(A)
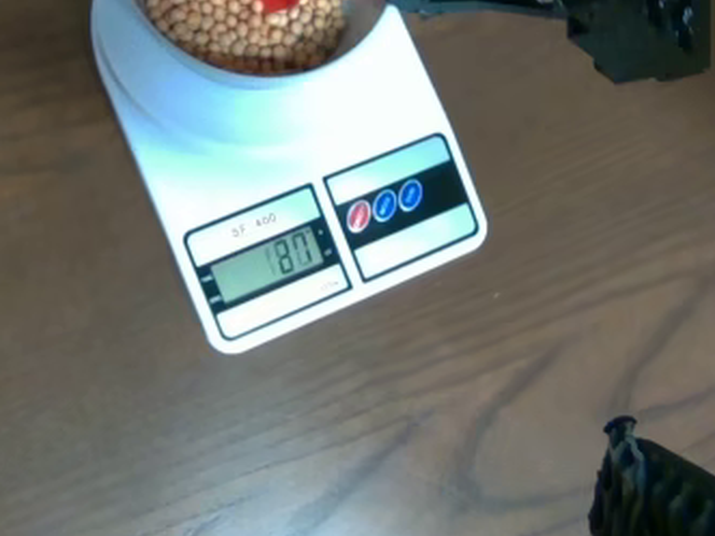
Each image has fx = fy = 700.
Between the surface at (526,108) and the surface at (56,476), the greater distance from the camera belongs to the surface at (526,108).
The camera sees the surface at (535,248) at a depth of 390 millimeters.
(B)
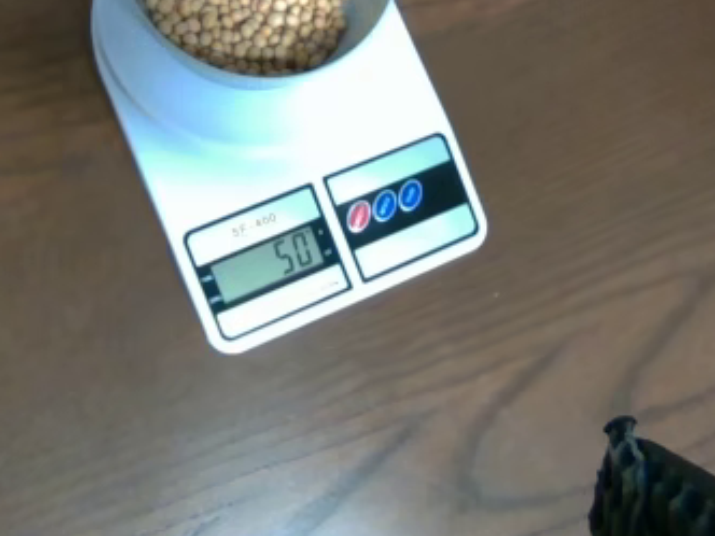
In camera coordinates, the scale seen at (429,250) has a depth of 357 millimeters.
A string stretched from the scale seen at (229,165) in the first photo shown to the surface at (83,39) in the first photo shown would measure 103 millimeters.
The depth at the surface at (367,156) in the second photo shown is 347 millimeters.
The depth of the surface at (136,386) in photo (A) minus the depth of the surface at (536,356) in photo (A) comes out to -56 millimeters.
